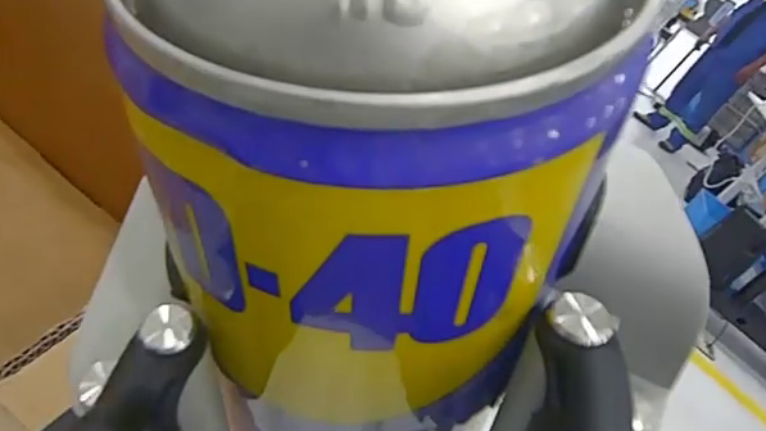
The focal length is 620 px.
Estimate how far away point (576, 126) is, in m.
0.061
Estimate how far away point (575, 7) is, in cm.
6.1
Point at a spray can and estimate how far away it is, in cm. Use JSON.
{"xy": [376, 32], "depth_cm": 5.6}
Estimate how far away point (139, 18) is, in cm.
6.9
